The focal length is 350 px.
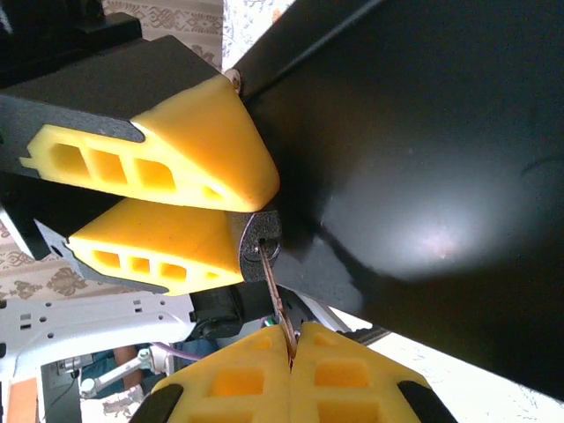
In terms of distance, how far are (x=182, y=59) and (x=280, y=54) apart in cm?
3.2

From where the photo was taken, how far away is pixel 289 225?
0.111m

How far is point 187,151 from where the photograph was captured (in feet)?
0.271

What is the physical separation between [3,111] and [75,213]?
1.98 inches

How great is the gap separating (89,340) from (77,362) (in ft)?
2.348

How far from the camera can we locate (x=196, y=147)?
84 mm

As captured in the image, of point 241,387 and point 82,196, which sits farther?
point 82,196

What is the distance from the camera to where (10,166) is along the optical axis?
93 millimetres

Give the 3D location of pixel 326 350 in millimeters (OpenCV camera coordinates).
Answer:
(9, 31, 76)

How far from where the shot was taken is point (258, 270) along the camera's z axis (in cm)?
10.9

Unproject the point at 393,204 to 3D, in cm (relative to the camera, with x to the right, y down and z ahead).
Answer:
(2.4, -0.1, 7.6)

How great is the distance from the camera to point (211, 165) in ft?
0.281

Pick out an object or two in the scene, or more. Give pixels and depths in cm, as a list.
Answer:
- small dark speckled metal padlock (254, 231): 9.8 cm

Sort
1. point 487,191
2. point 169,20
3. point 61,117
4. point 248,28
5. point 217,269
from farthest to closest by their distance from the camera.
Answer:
point 169,20
point 248,28
point 217,269
point 61,117
point 487,191

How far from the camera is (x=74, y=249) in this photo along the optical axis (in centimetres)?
11.9

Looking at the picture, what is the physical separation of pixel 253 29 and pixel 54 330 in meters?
0.443

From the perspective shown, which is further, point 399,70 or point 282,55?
point 282,55

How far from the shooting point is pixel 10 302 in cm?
33.1
